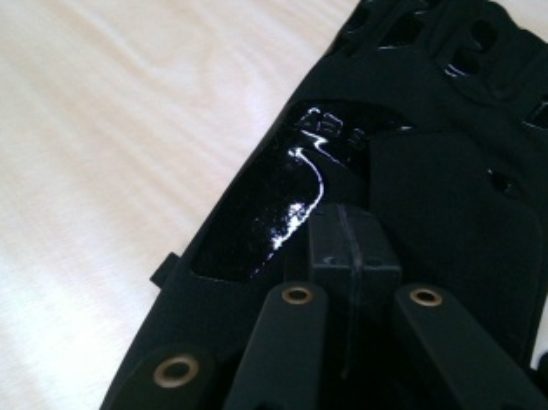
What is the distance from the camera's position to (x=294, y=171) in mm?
110

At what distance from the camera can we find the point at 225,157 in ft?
0.454

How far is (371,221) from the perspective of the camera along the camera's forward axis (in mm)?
93

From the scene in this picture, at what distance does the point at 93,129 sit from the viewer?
0.151 metres

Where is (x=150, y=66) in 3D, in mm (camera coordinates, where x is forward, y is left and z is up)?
(160, 51, 57)

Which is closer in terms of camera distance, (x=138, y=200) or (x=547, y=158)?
(x=547, y=158)

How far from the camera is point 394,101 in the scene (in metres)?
0.124

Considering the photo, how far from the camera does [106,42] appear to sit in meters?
0.169

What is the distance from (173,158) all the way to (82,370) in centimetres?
7.4

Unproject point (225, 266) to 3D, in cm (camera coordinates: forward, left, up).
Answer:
(9.8, 1.2, -1.6)

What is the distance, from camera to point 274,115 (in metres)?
0.141

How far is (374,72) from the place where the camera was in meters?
0.132

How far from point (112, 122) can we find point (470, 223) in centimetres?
13.2

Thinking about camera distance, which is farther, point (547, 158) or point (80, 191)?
point (80, 191)

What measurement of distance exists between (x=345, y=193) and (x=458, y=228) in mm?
31

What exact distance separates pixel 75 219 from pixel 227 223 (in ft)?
0.211

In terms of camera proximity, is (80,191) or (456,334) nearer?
(456,334)

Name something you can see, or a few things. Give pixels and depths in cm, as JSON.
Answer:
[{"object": "black fingerless glove", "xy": [461, 145], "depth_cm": 11.1}]
